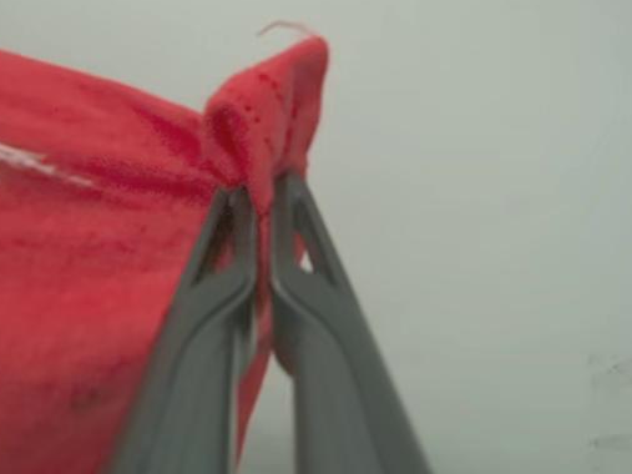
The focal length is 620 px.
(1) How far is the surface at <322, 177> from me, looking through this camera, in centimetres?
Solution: 54.2 centimetres.
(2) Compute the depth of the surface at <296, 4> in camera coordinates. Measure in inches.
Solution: 18.7 inches.
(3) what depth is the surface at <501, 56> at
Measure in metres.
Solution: 0.483 metres.
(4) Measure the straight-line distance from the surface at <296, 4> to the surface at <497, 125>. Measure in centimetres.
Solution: 19.2 centimetres.
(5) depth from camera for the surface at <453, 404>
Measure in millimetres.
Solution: 640 millimetres.
